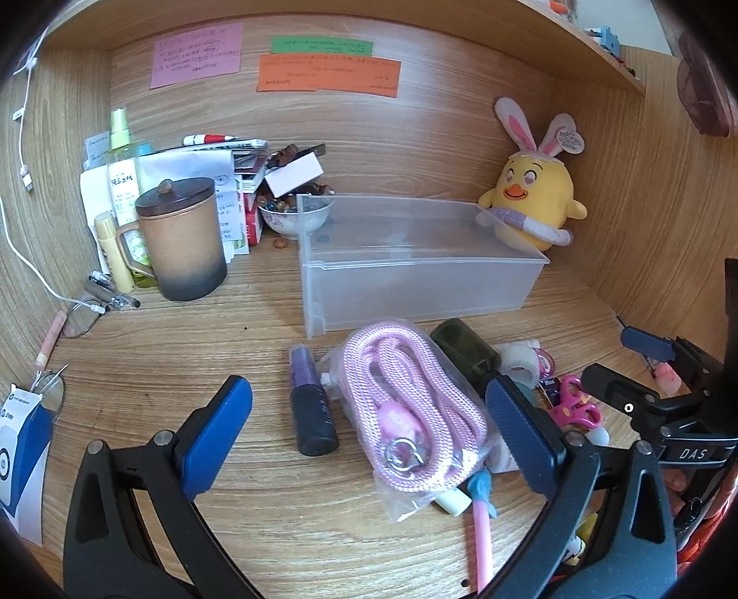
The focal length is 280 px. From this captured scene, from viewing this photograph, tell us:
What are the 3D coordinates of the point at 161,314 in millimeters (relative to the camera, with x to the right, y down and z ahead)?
(-220, 17, 241)

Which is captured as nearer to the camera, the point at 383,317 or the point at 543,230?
the point at 383,317

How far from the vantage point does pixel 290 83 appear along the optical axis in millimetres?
307

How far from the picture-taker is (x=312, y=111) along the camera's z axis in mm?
343

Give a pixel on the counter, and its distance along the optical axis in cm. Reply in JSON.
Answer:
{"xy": [231, 507], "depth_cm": 12.2}

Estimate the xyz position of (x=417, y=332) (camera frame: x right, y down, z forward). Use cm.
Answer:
(3.4, 2.4, 19.8)

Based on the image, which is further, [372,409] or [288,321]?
[288,321]

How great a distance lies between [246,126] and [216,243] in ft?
0.68

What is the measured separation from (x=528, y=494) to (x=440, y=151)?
1.572 ft

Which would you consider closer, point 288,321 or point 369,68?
point 288,321

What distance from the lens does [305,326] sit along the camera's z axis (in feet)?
0.76

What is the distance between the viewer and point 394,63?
315mm

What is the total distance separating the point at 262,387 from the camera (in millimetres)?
198

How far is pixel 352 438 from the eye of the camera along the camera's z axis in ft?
0.58

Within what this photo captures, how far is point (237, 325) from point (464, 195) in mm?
442

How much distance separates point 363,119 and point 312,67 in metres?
0.12

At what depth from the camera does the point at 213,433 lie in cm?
7.2

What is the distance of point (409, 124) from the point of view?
385mm
